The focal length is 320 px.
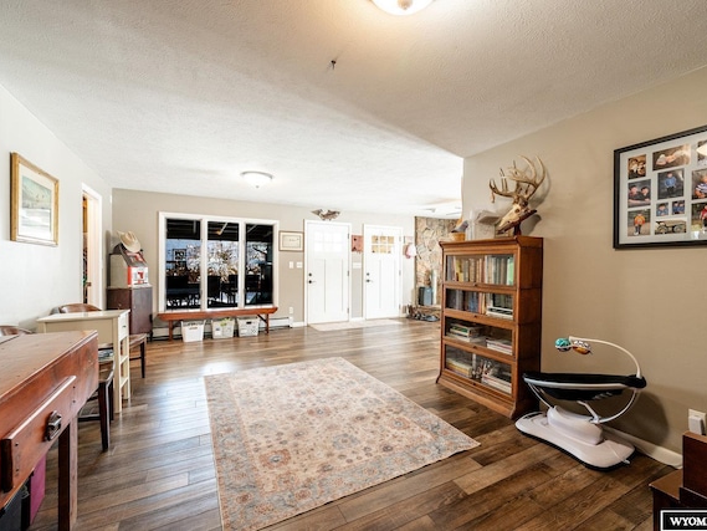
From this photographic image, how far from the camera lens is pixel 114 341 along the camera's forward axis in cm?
242

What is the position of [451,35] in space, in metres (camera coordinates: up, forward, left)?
(1.09, 1.52, -0.47)

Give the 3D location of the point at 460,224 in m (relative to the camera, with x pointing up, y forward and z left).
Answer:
(0.40, 3.14, -1.05)

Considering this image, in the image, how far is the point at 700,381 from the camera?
1.75m

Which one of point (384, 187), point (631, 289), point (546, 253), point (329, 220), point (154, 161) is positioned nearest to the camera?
point (631, 289)

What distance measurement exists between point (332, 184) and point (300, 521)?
3.69 meters

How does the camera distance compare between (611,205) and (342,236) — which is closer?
(611,205)

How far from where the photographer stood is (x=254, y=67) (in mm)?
1792

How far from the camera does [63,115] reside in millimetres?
2383

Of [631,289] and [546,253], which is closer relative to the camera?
[631,289]

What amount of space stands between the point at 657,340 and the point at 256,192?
4.68m

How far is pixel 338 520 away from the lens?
4.80ft

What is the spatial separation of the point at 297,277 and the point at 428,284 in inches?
122

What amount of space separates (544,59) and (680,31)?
545 mm

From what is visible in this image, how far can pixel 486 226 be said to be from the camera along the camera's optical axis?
2.85m

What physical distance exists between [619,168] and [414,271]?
5262mm

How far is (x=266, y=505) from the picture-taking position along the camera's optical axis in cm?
155

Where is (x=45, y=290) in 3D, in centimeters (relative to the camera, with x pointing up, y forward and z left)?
(-19, 255, 242)

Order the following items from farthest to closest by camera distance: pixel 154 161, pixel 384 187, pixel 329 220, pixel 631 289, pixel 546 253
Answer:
pixel 329 220 → pixel 384 187 → pixel 154 161 → pixel 546 253 → pixel 631 289

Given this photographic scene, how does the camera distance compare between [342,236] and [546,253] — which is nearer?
[546,253]

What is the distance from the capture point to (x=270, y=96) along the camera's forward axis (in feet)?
6.88

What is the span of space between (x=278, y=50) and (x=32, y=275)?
238cm

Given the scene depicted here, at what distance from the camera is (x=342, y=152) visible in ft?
10.3
